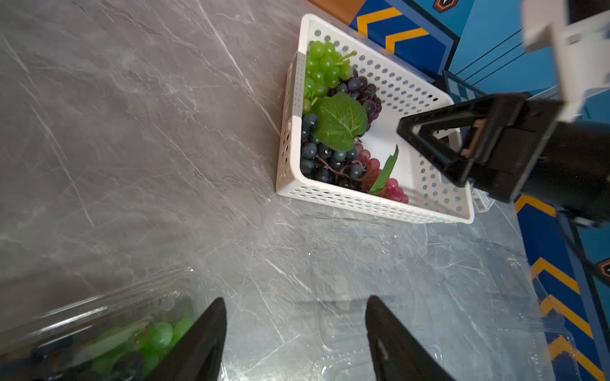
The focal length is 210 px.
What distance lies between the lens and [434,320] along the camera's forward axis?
338mm

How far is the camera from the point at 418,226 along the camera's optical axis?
1.234 ft

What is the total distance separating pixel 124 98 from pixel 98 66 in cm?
3.9

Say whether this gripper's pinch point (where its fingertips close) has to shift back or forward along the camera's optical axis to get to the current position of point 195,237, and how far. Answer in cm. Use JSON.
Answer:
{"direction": "forward", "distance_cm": 12.8}

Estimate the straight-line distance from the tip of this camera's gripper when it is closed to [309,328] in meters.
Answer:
0.188

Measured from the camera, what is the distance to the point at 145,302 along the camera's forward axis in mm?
194

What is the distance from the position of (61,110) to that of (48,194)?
77 mm

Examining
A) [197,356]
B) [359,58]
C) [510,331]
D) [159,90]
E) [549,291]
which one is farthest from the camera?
[549,291]

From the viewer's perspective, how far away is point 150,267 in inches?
7.93

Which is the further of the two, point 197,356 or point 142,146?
point 142,146

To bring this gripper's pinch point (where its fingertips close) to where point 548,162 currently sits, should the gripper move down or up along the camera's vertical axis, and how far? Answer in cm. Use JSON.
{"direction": "up", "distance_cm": 6.6}

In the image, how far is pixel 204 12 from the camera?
0.971ft

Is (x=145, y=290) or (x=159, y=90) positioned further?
(x=159, y=90)

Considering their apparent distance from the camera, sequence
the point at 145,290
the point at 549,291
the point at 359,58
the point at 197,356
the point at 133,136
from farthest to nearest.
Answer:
the point at 549,291 → the point at 359,58 → the point at 133,136 → the point at 145,290 → the point at 197,356

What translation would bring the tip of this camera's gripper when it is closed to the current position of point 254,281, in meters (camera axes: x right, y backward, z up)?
(-0.049, -0.142, -0.048)

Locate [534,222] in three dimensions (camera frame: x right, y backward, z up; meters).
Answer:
(0.632, -0.570, -0.088)

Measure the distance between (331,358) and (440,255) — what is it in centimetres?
26.3

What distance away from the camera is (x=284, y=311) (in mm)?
244

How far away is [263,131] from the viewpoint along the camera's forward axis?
290mm

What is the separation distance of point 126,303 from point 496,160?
0.315 m

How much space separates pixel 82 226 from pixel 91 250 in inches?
0.83

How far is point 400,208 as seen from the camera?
270mm

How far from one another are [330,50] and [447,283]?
0.403 m

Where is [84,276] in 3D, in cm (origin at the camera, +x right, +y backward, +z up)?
(-18.1, -18.1, -7.1)

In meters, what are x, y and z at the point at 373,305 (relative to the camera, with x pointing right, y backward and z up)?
(0.034, -0.096, -0.050)

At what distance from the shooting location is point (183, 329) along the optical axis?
18.2 cm

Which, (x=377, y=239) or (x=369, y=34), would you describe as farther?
(x=369, y=34)
